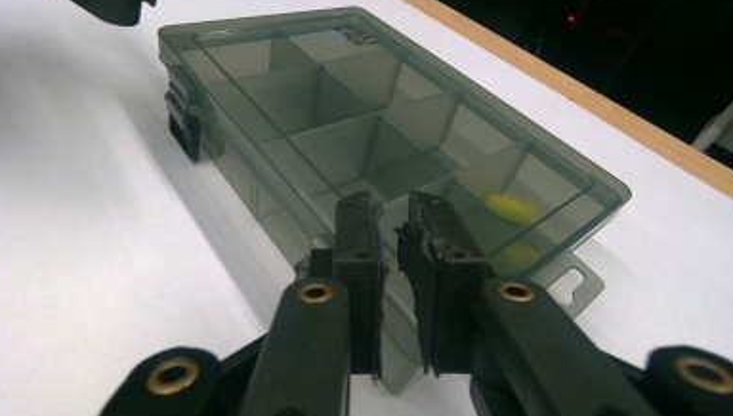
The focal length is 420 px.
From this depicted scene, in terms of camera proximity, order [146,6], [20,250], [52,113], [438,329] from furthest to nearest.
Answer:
[146,6]
[52,113]
[20,250]
[438,329]

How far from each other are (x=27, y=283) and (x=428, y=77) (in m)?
0.214

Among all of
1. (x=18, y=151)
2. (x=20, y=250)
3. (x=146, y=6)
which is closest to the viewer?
(x=20, y=250)

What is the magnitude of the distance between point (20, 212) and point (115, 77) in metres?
0.112

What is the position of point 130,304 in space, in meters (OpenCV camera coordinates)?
(-0.086, 0.035, 0.149)

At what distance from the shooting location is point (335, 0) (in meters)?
0.398

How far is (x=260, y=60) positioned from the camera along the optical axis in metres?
0.243

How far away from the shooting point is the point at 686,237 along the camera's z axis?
0.248 m

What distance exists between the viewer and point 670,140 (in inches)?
14.90

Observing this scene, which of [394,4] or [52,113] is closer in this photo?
[52,113]

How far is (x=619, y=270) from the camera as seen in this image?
0.217 metres

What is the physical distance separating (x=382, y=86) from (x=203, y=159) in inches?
4.64

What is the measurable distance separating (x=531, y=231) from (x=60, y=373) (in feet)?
0.542

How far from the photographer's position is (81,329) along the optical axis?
0.139m

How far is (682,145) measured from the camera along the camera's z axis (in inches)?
14.76

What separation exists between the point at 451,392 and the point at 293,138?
4.47 inches

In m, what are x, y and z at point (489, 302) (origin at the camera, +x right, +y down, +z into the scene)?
(0.020, 0.016, 0.070)

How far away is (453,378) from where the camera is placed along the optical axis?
0.511 ft

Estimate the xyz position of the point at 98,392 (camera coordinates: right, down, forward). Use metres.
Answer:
(-0.084, 0.057, 0.127)

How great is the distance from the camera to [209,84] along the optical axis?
0.182m

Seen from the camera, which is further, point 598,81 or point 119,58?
point 598,81

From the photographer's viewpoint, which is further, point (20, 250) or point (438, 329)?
point (20, 250)

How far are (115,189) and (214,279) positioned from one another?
0.223 ft
